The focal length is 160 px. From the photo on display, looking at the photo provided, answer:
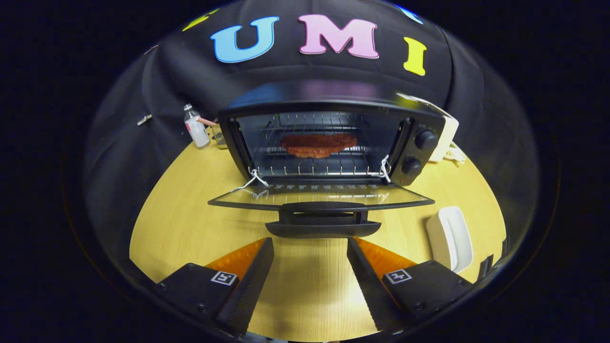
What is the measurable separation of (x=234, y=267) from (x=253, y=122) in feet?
0.873

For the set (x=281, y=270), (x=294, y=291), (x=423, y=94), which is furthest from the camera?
(x=423, y=94)

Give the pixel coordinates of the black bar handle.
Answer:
[322,221]

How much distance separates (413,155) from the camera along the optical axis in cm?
22.2

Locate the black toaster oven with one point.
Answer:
(329, 137)

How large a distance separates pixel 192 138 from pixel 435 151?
0.786 metres

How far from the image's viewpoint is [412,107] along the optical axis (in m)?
0.168

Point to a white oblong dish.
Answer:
(450, 238)

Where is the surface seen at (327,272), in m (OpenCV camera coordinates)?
(0.026, 0.158, 0.186)

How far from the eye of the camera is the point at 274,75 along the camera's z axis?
0.538m

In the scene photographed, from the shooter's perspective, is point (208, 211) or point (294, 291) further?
point (208, 211)

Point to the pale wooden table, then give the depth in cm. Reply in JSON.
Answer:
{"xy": [190, 229], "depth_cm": 24.0}

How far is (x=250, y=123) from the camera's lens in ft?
0.807

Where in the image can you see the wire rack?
(314, 164)

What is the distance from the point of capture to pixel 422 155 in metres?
0.220

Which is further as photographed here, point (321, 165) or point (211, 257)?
point (321, 165)

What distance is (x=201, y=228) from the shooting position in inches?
9.60

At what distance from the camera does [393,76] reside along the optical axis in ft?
1.697

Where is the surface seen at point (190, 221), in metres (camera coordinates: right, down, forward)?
(-0.259, 0.109, 0.255)

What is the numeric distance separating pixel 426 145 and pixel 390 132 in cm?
6.8

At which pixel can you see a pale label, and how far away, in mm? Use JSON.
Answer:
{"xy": [196, 128], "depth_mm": 406}

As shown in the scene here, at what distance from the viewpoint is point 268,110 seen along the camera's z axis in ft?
0.586

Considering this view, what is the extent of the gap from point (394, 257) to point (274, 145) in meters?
0.339
